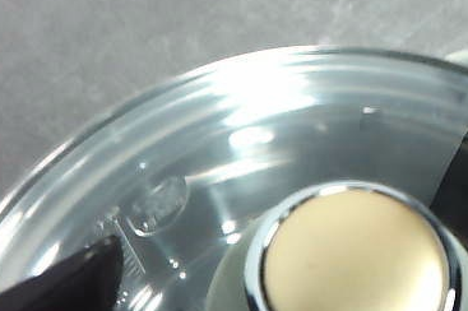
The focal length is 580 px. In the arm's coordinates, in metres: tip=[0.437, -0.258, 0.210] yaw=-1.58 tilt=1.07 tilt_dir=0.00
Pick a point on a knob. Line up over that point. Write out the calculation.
Knob: pixel (356, 303)
Where the gripper would land: (317, 251)
Offset right in the image ~ 0.008 m
Offset up in the image ~ -0.014 m
Image right, in the arm's axes = (cos(yaw), sin(yaw)) = (cos(-1.58), sin(-1.58)) = (-0.009, -1.000)
Image up, in the arm's axes = (-sin(yaw), cos(yaw)) = (1.000, -0.009)
Move = offset right * image right + offset up * image up = 0.008 * (-0.009, -1.000) + (-0.014) * (1.000, -0.009) = (-0.014, -0.008) m
New position = tip + move = (0.437, -0.258) + (-0.014, -0.008) = (0.423, -0.266) m
Distance to move = sqrt((-0.014)**2 + (-0.008)**2) = 0.016 m
Lined up before moving (within 0.02 m)? 0.016 < 0.02, so yes
